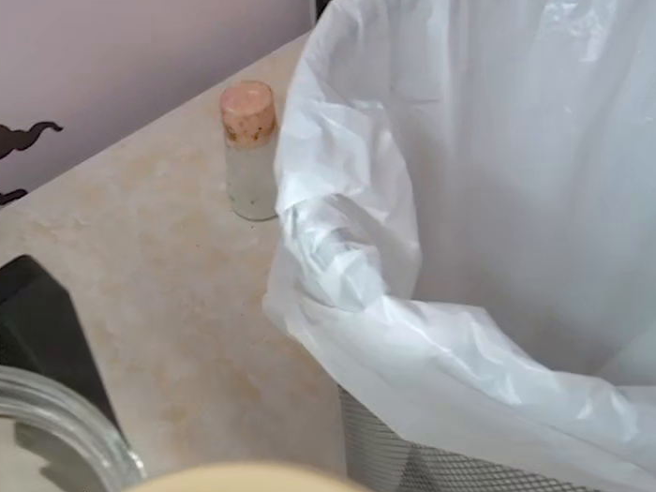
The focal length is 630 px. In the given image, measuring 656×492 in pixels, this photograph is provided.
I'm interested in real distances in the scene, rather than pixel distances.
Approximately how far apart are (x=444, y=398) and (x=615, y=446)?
45 millimetres

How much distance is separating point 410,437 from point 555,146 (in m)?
0.211

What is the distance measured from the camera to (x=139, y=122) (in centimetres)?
80.1

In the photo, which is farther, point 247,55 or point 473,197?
point 247,55

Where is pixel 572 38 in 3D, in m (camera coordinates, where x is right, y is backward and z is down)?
(0.118, -0.350, -0.092)

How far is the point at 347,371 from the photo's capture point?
221 millimetres

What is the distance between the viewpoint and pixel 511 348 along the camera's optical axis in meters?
0.175

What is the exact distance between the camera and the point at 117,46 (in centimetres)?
73.6

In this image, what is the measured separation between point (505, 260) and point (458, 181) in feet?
0.195

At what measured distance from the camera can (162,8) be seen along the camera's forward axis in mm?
754

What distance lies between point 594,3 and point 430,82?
0.083 metres

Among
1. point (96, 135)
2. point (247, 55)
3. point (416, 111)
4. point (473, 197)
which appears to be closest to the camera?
point (416, 111)

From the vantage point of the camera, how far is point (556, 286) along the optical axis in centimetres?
39.6

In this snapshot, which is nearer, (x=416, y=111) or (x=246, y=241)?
(x=416, y=111)

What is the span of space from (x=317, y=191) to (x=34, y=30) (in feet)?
1.868

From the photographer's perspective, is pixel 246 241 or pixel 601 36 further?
pixel 246 241

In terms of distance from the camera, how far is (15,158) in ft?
2.330

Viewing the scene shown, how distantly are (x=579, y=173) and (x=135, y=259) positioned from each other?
40.4cm

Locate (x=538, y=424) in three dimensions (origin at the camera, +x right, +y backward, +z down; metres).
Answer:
(0.056, -0.176, 0.047)

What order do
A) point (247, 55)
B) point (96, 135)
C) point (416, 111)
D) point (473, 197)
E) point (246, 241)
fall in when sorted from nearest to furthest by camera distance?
point (416, 111) < point (473, 197) < point (246, 241) < point (96, 135) < point (247, 55)

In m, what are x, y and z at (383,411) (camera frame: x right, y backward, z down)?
(0.018, -0.211, 0.053)

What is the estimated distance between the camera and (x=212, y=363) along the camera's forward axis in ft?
1.718

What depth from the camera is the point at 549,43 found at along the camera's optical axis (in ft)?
1.151
